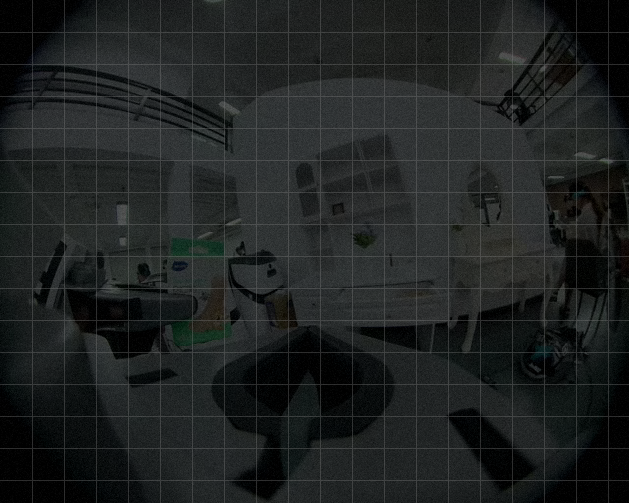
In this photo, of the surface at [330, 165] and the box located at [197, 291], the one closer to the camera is the box located at [197, 291].
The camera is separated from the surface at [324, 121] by 1.4 m.
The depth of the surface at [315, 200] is 1.3 m.
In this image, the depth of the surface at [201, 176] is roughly 1.7 m.
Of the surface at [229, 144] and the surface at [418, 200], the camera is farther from the surface at [229, 144].
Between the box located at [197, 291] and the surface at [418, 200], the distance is 1.6 m.
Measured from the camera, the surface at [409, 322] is 0.6 m away.
